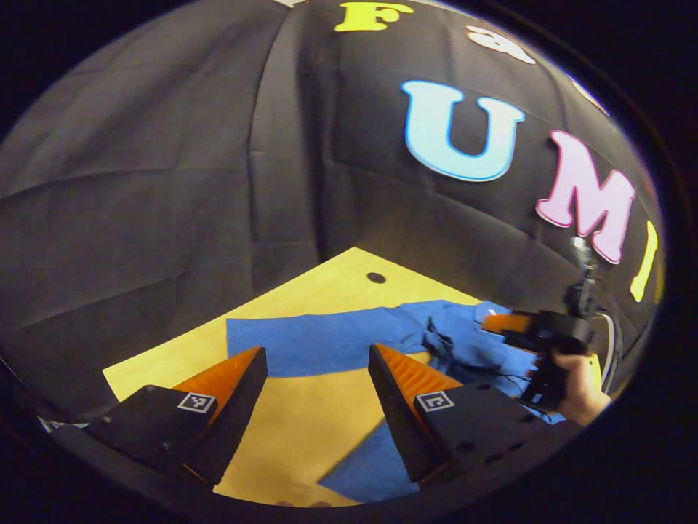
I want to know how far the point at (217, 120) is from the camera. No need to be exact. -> 47 cm.
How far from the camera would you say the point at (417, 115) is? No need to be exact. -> 47 cm.
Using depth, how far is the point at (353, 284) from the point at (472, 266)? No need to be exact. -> 34 cm.
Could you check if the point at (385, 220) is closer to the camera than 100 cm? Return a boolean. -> True
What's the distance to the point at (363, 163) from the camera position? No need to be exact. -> 61 cm.
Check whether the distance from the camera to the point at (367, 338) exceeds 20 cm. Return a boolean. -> True
